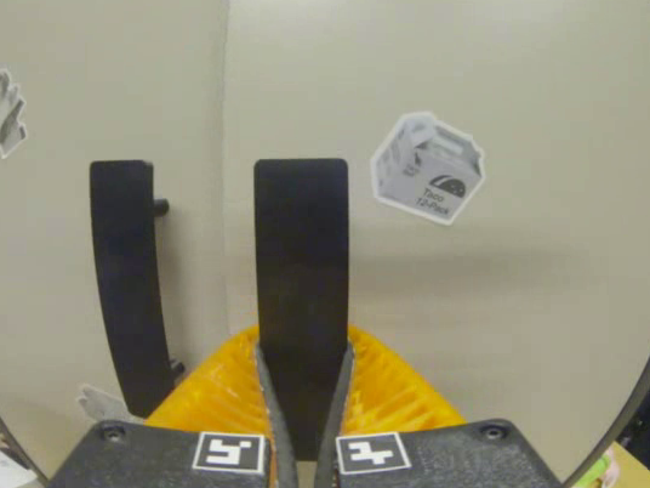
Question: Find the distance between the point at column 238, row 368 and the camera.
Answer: 0.117 metres

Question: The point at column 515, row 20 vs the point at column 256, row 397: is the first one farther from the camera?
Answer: yes

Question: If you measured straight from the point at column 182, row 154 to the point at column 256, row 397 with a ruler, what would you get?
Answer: 0.122 metres

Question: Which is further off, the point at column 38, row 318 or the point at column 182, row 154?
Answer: the point at column 38, row 318

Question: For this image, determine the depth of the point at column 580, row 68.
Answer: 0.139 metres

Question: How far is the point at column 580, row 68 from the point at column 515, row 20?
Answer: 0.042 metres

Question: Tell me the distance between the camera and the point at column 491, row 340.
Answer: 0.168 metres

